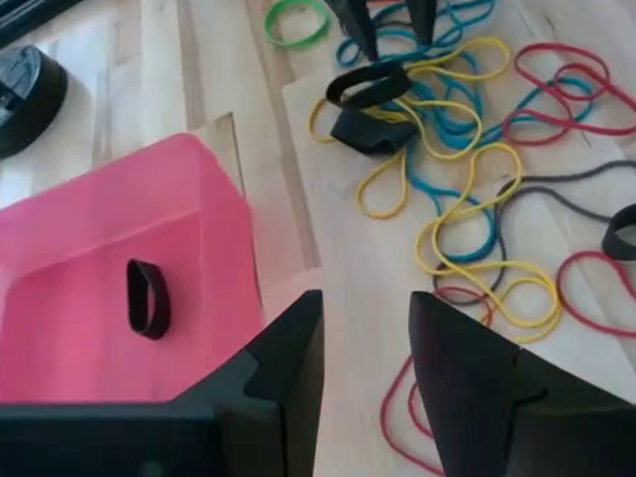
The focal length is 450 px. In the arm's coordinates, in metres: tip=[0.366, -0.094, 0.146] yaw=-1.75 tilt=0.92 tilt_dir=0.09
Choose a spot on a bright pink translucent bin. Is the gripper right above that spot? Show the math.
Bright pink translucent bin: at (8, 332)
Where the gripper would land: (441, 400)
Gap right in the picture ≈ -0.329 m
Gap up in the picture ≈ 0.068 m
Picture right, in the arm's axes = (cos(yaw), sin(yaw)) = (cos(-1.75), sin(-1.75)) = (-0.178, -0.984)
Picture up, in the arm's axes = (-sin(yaw), cos(yaw)) = (0.984, -0.178)
Move = gap right × picture right + gap up × picture up = -0.329 × (-0.178, -0.984) + 0.068 × (0.984, -0.178) = (0.125, 0.312) m
Target = tip + move = (0.366, -0.094) + (0.125, 0.312) = (0.491, 0.218) m
Length of the move = √(0.125² + 0.312²) = 0.336 m
Lined up (within 0.02 m)? 0.336 ≥ 0.02, so no
